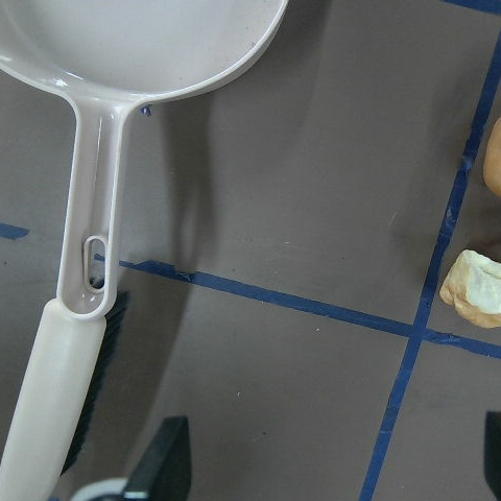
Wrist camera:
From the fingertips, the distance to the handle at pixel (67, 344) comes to 21.6 centimeters.
